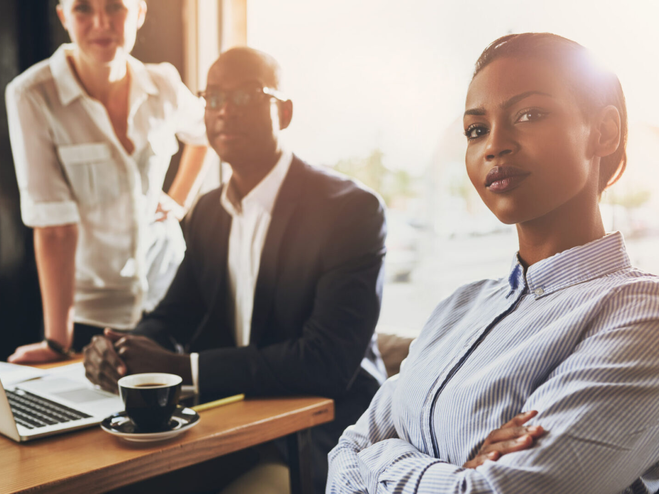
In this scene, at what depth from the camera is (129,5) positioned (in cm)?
215

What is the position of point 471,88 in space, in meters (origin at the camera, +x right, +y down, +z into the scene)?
(0.24, -0.27, 1.03)

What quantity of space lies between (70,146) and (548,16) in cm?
162

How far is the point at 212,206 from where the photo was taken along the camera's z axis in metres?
2.06

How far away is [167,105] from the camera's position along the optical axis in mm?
2289

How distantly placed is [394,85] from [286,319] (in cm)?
106

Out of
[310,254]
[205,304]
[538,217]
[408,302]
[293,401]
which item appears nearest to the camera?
[538,217]

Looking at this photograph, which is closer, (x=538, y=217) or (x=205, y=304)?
(x=538, y=217)

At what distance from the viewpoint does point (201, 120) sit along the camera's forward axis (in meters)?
2.33

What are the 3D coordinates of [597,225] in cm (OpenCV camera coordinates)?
(42, -3, 95)

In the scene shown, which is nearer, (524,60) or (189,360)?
(524,60)

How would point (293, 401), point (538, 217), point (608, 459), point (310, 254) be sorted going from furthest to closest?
point (310, 254) → point (293, 401) → point (538, 217) → point (608, 459)

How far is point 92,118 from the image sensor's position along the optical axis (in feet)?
6.91

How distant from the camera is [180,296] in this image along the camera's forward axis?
1.99m

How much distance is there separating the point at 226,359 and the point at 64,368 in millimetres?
537

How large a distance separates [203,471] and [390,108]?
145 centimetres

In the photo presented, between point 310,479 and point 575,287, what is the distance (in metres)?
0.77

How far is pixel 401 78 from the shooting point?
226 centimetres

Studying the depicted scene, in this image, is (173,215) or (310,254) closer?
(310,254)

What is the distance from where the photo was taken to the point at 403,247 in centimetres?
242

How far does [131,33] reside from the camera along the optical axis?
218 cm

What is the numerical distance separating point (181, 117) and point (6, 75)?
0.62 m

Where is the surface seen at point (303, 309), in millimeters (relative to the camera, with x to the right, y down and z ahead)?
(-75, 178, 1698)
